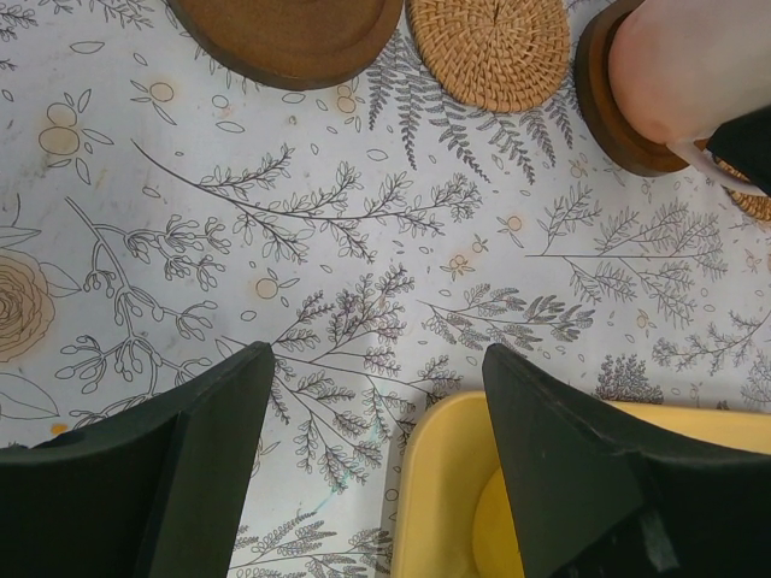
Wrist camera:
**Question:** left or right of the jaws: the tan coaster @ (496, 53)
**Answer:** right

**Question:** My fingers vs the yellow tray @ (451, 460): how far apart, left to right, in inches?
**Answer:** right by 1.3

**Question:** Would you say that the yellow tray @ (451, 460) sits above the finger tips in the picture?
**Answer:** no

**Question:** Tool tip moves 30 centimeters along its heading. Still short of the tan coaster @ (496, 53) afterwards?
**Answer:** no

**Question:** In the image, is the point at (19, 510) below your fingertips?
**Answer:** yes

